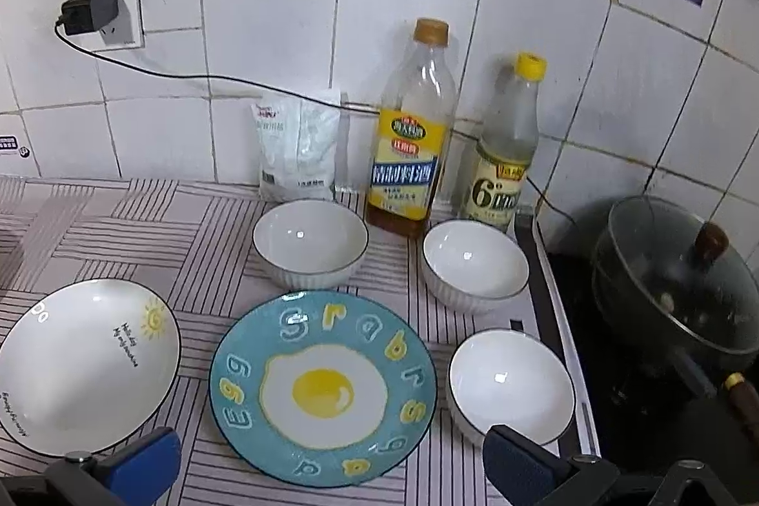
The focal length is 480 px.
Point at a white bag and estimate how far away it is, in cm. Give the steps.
Position in the image: (299, 144)
Edge pixels: (259, 148), (338, 143)
Span in pixels = sqrt((338 - 259)^2 + (148 - 143)^2) = 79 px
True span ≈ 9.9 cm
Depth = focal length * true span / span in pixels = 480 * 9.9 / 79 = 60.2 cm
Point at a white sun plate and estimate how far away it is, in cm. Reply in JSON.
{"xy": [86, 364], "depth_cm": 45.1}
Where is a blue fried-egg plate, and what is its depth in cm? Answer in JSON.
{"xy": [322, 390], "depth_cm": 45.5}
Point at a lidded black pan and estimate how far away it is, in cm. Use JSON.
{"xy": [680, 290], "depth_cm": 50.3}
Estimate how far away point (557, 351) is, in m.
0.51
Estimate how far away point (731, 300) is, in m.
0.44
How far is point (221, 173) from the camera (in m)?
0.66
